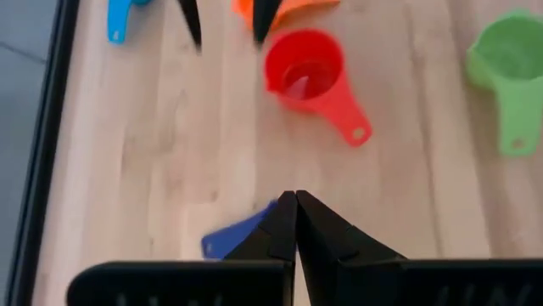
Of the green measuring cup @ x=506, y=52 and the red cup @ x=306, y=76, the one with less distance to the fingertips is the red cup.
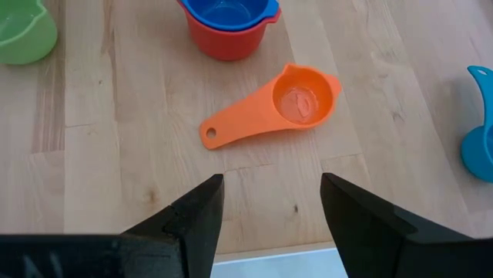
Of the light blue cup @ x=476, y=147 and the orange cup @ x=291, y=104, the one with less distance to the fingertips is the orange cup.
